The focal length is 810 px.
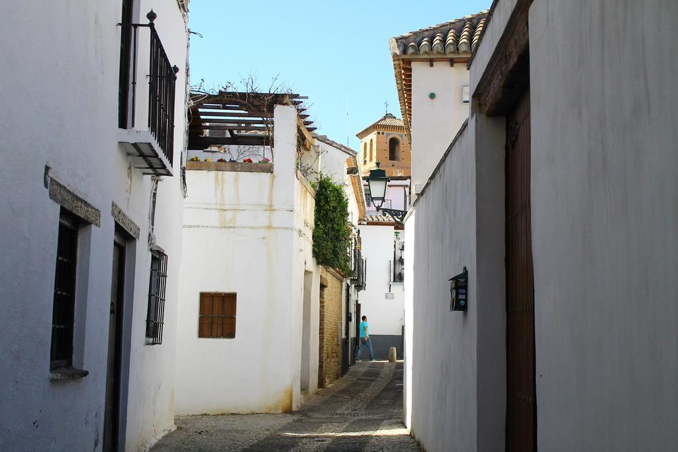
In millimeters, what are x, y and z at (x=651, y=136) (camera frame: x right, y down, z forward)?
(1055, -302, 2732)

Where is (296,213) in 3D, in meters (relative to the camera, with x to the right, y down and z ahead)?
(-0.81, -0.24, 15.50)

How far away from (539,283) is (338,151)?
734 inches

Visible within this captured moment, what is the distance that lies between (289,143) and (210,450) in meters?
6.99

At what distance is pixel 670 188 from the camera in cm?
256

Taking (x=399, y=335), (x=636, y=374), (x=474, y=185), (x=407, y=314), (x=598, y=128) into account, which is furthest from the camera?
(x=399, y=335)

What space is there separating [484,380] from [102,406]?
3381 millimetres

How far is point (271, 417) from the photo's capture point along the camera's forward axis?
1403 centimetres

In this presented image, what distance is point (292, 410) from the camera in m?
14.8

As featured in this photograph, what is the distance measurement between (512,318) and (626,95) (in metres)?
3.40

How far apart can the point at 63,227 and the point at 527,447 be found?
3708 millimetres

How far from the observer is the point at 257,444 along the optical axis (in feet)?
34.1

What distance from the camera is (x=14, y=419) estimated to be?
4.73 meters

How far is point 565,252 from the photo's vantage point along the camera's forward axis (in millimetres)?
3918

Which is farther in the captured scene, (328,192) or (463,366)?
(328,192)

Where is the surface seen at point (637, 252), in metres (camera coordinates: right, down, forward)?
(1.06, 0.09, 2.87)

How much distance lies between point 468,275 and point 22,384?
11.9ft

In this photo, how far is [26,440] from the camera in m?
4.96

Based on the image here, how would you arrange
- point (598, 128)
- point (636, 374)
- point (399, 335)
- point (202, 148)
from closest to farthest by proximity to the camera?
point (636, 374) < point (598, 128) < point (202, 148) < point (399, 335)

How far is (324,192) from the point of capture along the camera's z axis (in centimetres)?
1850

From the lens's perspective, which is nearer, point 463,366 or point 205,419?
point 463,366

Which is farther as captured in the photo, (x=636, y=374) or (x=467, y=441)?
(x=467, y=441)

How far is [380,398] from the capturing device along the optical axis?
1825 cm
